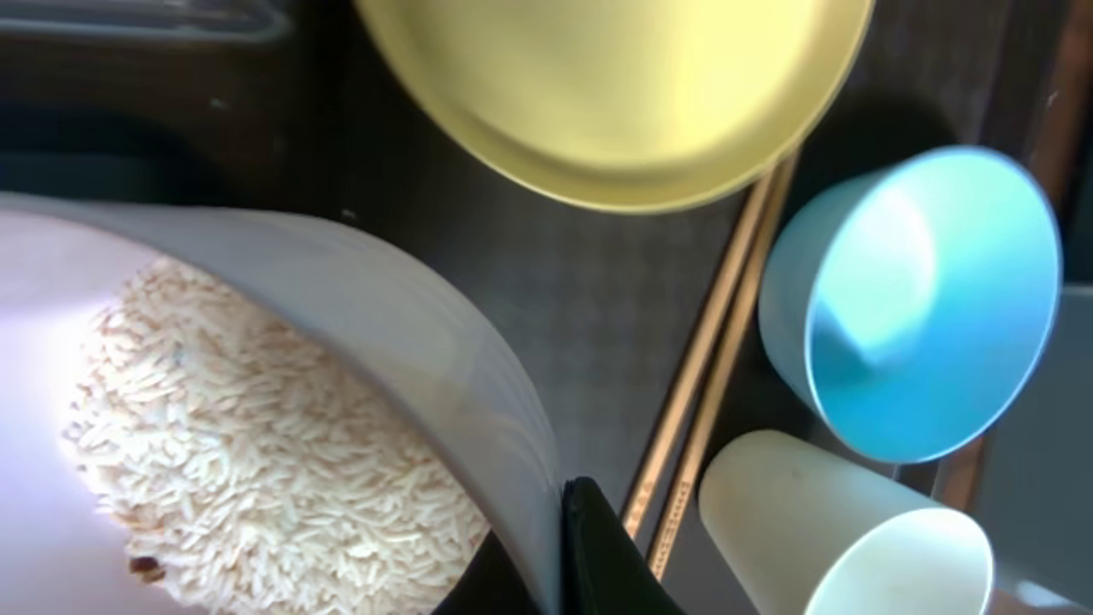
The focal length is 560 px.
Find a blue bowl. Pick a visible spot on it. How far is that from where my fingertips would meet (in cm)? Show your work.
Where the fingertips would meet: at (545, 505), depth ≈ 9.5 cm
Blue bowl: at (909, 296), depth ≈ 25.3 cm
Ahead = object depth - fingertip depth = 25.3 - 9.5 = 15.8 cm
Right of the fingertips ≈ 16.5 cm
Down from the fingertips ≈ -3.9 cm
Distance = √(ahead² + right² + down²) = √(15.8² + 16.5² + (-3.9)²) = 23.2 cm
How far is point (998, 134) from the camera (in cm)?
25.2
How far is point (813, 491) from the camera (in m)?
0.196
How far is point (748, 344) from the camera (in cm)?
24.1
